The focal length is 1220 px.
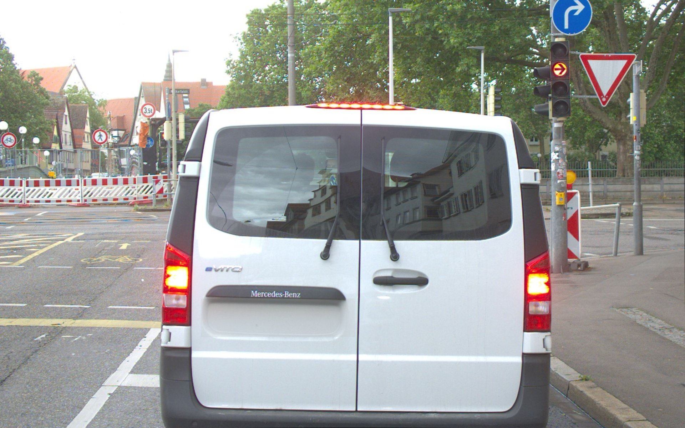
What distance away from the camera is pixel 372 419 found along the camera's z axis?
5.48 meters

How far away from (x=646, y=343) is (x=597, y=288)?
5.17 metres

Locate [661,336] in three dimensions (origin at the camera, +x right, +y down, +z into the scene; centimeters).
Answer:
(298, 117, 1133)

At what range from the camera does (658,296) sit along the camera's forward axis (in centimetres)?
1466

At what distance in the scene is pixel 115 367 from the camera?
376 inches

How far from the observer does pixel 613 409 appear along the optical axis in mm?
7769

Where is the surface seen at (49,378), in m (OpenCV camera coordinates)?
(-2.17, 1.25, 9.10)

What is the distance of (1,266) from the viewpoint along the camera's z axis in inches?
705

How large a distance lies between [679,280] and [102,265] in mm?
8437

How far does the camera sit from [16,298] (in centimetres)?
1400

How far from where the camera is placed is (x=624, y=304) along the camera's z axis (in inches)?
546

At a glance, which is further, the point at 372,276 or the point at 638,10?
the point at 638,10

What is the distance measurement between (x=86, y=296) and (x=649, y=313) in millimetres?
6437

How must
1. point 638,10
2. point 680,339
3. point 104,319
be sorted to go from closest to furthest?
1. point 680,339
2. point 104,319
3. point 638,10

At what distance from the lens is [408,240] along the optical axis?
5416 mm

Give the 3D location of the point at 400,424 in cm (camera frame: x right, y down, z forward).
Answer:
(27, 96, 548)

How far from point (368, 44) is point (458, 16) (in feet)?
24.9

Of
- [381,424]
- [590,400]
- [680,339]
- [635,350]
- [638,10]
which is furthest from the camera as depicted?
[638,10]

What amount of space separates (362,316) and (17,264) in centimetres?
1392

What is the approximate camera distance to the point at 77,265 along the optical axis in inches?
724

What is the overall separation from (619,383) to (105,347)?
450cm

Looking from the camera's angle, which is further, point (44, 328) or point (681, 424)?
point (44, 328)

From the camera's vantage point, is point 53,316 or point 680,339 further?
point 53,316
